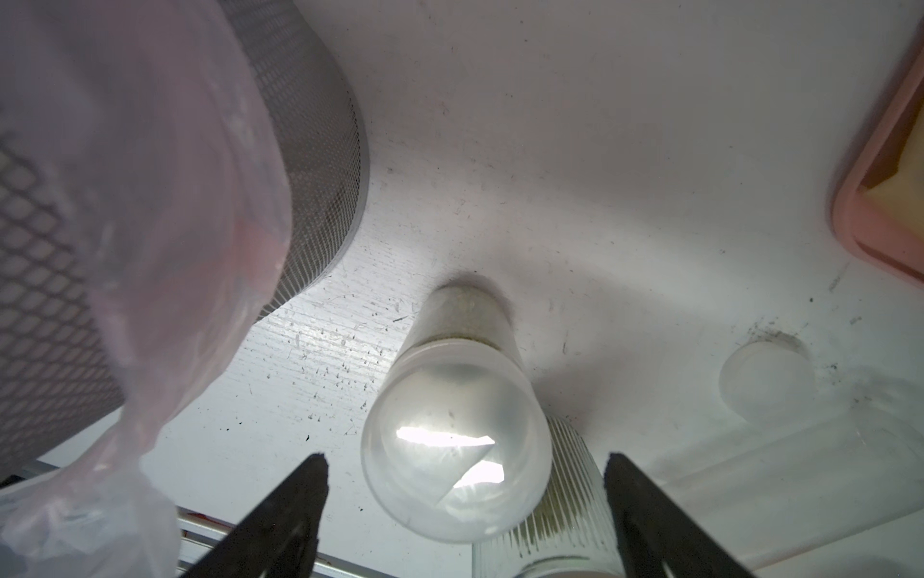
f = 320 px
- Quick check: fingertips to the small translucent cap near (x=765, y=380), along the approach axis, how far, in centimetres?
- 12.3 cm
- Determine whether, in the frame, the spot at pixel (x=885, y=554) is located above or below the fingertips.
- below
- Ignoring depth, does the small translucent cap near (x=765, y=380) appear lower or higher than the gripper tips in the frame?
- higher
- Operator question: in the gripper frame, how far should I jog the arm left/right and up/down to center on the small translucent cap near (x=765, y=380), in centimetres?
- right 22.0 cm; down 7.7 cm
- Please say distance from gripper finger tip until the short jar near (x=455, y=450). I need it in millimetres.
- 11 mm
